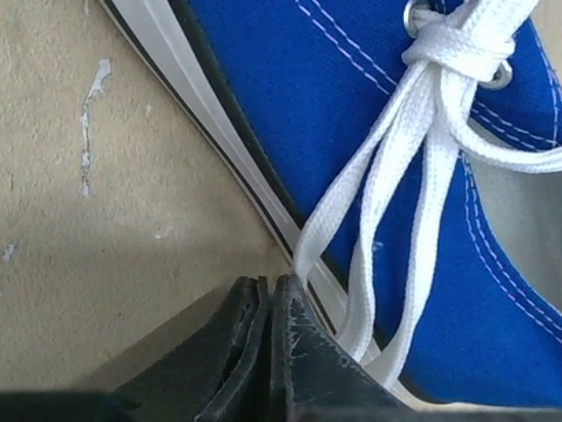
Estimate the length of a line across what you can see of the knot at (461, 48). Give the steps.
Physical size ≈ 1.8 cm
Endpoints: (418, 37), (504, 60)
Size in the image = √((504 - 418)² + (60 - 37)²) = 89 px
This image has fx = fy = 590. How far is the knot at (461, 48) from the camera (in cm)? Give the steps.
Depth = focal length × physical size / size in the image = 590 × 1.8 / 89 = 11.9 cm
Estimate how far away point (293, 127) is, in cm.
12.6
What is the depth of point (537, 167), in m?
0.128
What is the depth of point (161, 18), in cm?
11.2
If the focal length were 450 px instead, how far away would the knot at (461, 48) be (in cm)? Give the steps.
Depth = focal length × physical size / size in the image = 450 × 1.8 / 89 = 9.1 cm
